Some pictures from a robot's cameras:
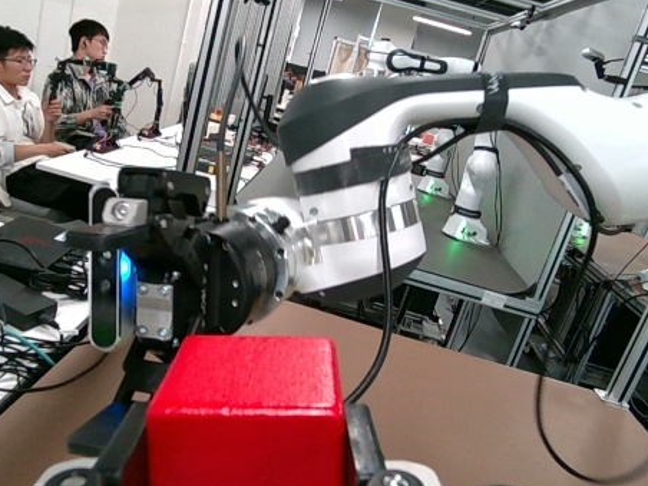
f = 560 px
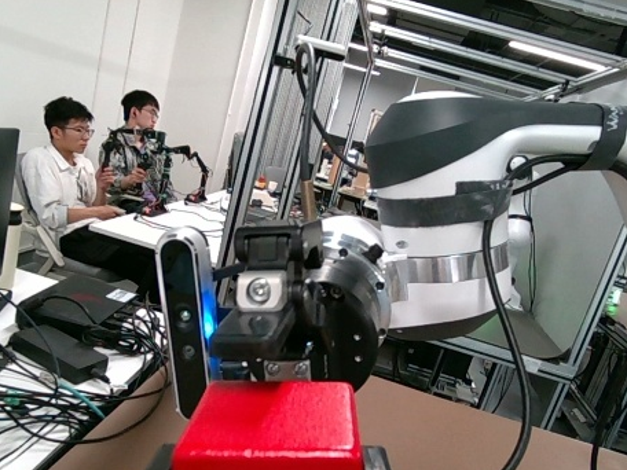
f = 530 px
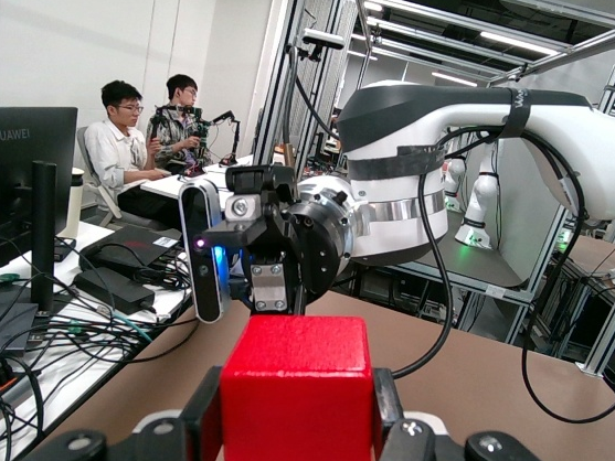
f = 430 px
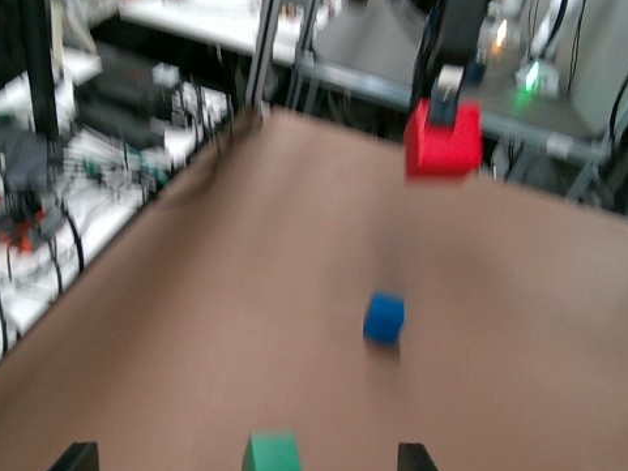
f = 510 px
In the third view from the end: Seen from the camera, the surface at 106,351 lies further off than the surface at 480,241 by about 76 cm.
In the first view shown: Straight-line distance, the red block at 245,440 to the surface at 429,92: 37 cm.
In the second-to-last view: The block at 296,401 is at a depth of 14 cm.
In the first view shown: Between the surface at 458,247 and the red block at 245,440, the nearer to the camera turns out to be the red block at 245,440.
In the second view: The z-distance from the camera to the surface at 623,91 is 252 cm.
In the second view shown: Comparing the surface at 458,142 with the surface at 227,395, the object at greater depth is the surface at 458,142.
